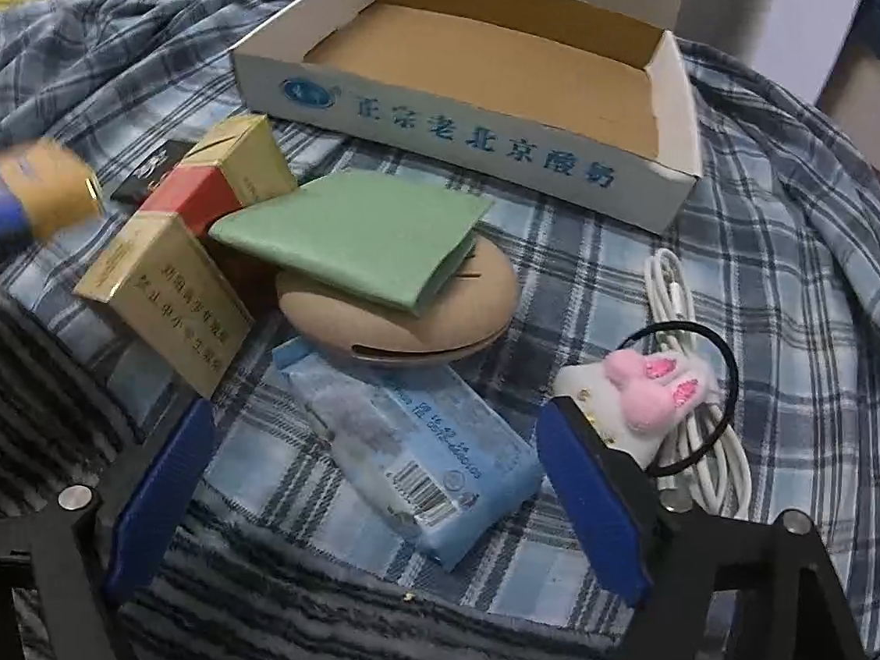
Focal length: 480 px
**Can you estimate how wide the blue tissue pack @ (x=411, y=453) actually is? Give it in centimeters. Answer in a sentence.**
The breadth of the blue tissue pack @ (x=411, y=453) is about 4.5 centimeters.

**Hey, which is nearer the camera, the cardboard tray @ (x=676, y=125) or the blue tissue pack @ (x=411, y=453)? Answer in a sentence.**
Of the cardboard tray @ (x=676, y=125) and the blue tissue pack @ (x=411, y=453), nearest the camera position is the blue tissue pack.

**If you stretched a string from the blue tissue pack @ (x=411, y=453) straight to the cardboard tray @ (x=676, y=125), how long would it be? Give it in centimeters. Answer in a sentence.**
Going straight from the blue tissue pack @ (x=411, y=453) to the cardboard tray @ (x=676, y=125) covers 22.4 centimeters.

